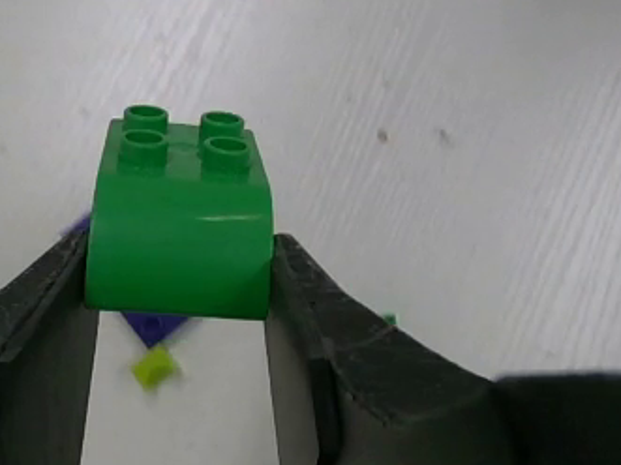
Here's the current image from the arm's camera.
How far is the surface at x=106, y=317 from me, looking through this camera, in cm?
About 31.3 centimetres.
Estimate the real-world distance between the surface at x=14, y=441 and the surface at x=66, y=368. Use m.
About 0.030 metres.
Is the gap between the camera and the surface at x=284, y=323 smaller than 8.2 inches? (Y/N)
Y.
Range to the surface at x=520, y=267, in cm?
About 33.1 centimetres.
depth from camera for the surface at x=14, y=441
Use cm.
About 8.0 centimetres.
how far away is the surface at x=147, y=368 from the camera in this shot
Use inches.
About 11.8 inches.
